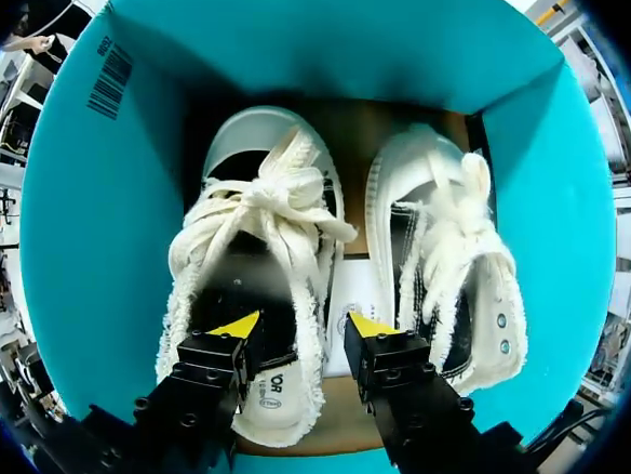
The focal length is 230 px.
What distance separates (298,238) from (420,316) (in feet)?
0.252

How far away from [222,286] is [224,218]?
0.034 m

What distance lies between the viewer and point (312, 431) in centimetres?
18.0

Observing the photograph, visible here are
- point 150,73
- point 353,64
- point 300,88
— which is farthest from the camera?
point 300,88

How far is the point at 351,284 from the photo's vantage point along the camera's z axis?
0.180 m

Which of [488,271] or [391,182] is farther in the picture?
[391,182]

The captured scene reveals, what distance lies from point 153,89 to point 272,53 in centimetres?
8.3

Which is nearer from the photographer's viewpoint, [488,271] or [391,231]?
[488,271]

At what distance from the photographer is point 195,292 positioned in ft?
0.285

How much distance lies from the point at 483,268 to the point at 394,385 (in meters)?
0.086

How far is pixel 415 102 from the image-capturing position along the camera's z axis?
0.563ft

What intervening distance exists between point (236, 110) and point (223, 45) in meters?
0.076

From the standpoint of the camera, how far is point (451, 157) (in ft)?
0.402

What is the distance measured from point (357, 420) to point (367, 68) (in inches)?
12.64

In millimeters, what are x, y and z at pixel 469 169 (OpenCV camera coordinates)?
(90, -39, 106)

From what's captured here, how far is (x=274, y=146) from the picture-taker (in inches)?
4.47

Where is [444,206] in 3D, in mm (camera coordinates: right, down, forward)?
(72, -17, 113)

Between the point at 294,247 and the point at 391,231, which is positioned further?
the point at 391,231

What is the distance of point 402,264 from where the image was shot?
0.422 feet

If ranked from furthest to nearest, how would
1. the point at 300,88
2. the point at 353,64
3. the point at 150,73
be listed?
the point at 300,88 > the point at 353,64 > the point at 150,73

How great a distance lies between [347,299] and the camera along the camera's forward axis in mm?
180

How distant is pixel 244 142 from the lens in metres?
0.119

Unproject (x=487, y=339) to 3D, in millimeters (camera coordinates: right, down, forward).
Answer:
(113, 66, 106)
